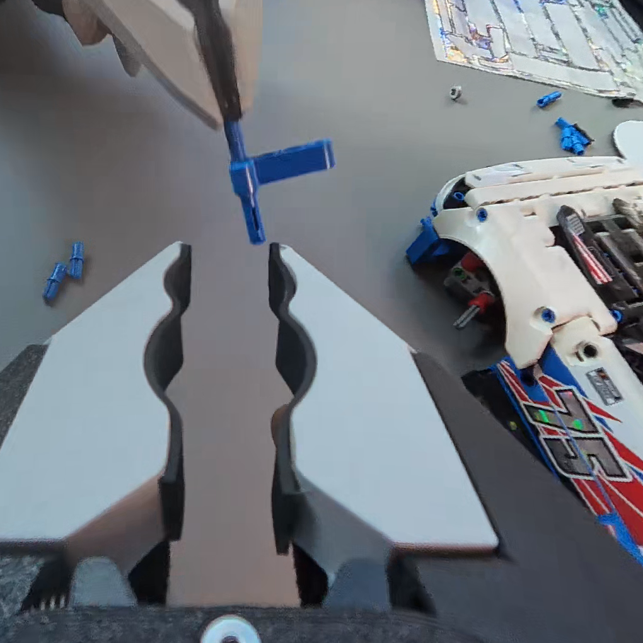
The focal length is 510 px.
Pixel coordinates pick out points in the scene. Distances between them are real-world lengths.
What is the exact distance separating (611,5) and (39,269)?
532mm

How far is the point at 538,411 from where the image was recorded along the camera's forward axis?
0.218 m

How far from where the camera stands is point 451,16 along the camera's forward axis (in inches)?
15.04

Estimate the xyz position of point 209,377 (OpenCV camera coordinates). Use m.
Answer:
(-0.045, 0.021, 0.192)

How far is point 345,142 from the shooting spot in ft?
0.926

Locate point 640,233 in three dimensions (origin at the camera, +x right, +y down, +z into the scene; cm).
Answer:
(12.9, -3.8, 23.8)

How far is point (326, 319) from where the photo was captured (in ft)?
0.341

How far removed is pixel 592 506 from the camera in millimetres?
207

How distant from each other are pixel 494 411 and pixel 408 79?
0.219m

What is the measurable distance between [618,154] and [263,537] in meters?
0.336

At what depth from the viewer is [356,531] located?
0.070 meters

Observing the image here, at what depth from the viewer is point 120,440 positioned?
73 mm

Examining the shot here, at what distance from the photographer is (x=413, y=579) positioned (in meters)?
0.067

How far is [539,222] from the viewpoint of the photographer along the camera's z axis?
0.226 meters

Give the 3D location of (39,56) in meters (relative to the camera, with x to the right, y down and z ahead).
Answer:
(-0.149, -0.140, 0.236)
